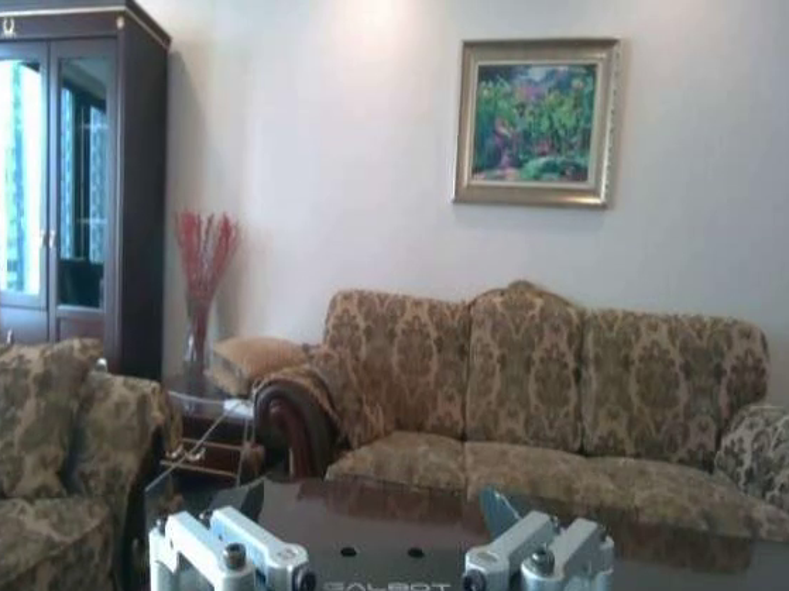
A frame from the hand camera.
What's the distance from my viewpoint to the gilt-framed landscape painting near (538, 98)? I need it in metres. 2.46 m
Ignore everything else; how wide is the gilt-framed landscape painting near (538, 98)? I need it in metres. 0.79 m
